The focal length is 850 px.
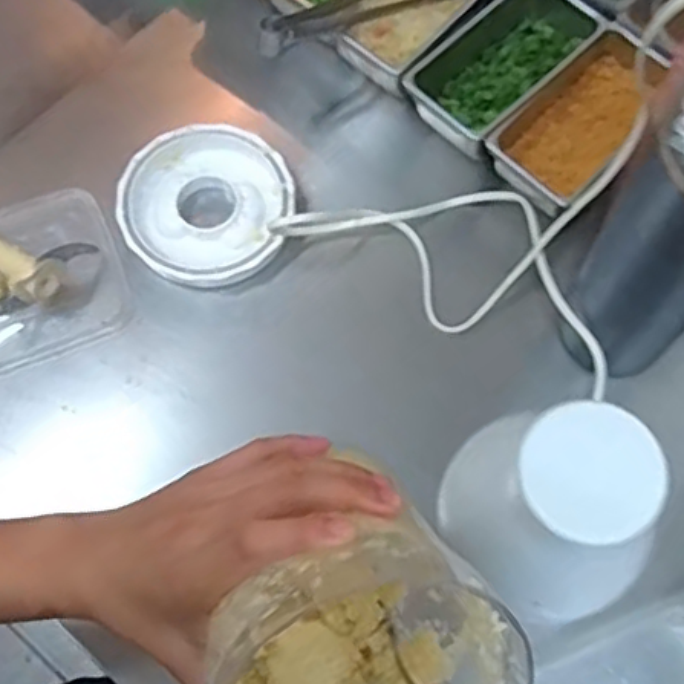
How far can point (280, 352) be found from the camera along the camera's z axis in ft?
2.031

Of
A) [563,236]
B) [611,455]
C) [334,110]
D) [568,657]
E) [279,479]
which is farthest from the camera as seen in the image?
[334,110]

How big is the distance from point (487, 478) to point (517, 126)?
25.1 cm

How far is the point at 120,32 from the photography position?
2.453 ft

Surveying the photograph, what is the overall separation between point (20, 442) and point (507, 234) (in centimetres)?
37.0

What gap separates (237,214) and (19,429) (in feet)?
0.704

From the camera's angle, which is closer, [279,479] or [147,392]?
[279,479]

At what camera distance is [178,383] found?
614 millimetres

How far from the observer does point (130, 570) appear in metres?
0.367

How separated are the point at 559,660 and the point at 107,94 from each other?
53.7cm

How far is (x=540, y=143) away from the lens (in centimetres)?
62.4

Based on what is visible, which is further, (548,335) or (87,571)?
(548,335)

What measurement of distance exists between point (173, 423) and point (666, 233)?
1.147 ft

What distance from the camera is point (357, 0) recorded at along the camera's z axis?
0.640 m

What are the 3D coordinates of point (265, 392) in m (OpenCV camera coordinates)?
(-0.055, 0.037, 0.615)

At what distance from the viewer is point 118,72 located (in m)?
0.699

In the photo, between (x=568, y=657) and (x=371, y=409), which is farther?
(x=371, y=409)

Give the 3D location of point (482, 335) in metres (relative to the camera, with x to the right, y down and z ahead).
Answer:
(0.099, -0.004, 0.600)

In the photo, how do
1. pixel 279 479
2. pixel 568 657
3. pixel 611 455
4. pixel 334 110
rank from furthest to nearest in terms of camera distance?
1. pixel 334 110
2. pixel 568 657
3. pixel 611 455
4. pixel 279 479

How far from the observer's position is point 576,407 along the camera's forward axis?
0.440 metres

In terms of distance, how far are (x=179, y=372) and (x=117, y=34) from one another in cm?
31.4

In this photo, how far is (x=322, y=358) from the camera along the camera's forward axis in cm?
61.7

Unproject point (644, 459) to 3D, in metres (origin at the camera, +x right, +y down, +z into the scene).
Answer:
(0.154, 0.060, 0.426)
